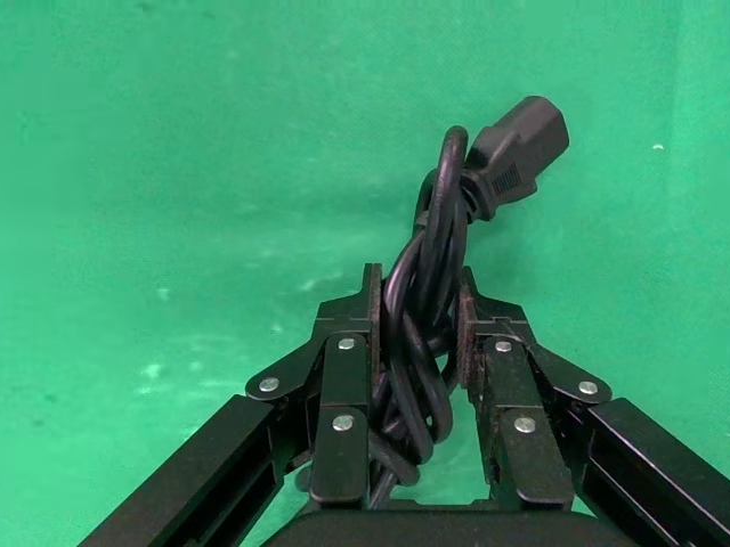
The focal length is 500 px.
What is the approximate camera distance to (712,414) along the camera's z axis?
19.1 cm

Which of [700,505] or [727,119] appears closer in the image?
[700,505]

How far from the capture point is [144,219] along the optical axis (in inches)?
7.30

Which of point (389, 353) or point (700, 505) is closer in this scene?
point (700, 505)

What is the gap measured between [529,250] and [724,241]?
0.251 ft

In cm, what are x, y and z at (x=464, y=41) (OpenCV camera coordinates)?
(3.6, -8.3, 17.5)

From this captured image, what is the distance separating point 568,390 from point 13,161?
199 mm

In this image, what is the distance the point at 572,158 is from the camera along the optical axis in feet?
0.59

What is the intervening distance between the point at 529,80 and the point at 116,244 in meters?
0.16

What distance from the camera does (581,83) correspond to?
176mm

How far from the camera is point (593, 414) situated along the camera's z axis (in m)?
0.10

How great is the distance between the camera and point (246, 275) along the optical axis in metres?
0.19

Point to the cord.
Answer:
(432, 275)

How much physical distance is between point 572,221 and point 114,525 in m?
0.17

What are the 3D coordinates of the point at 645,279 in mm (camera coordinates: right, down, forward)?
(107, 2, 184)

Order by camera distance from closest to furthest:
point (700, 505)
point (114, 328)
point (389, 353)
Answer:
point (700, 505) → point (389, 353) → point (114, 328)

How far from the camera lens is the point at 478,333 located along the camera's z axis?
128mm

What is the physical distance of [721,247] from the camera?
0.18 m
